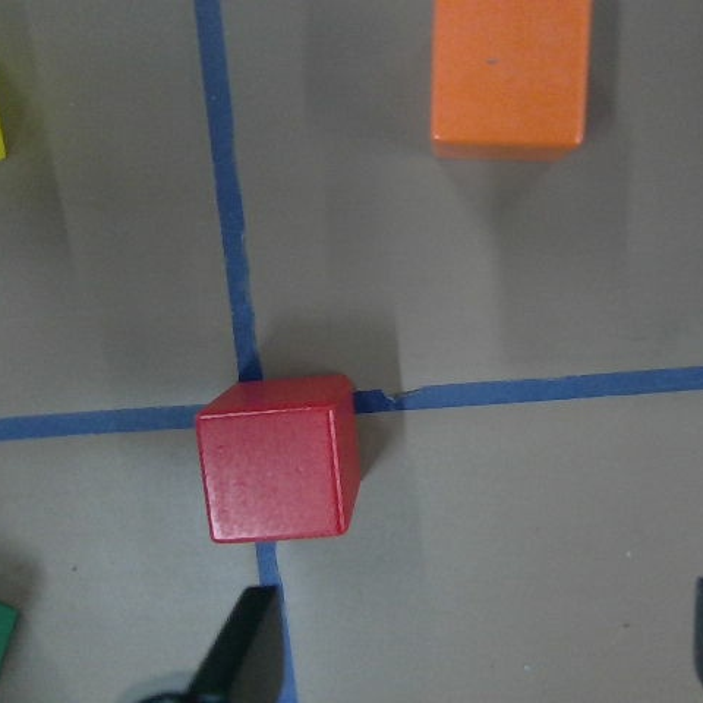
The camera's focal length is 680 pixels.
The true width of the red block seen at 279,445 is 0.06 meters.
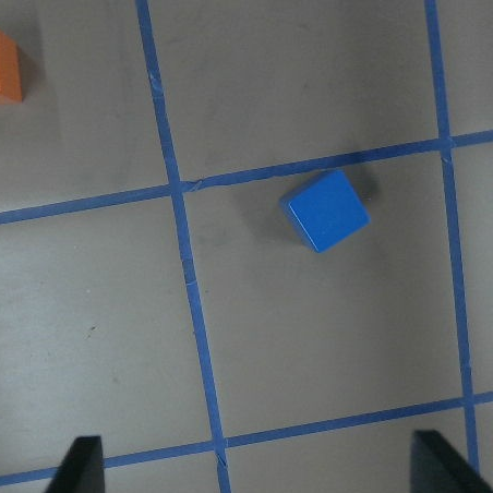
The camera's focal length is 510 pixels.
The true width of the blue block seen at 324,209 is 0.05 meters.
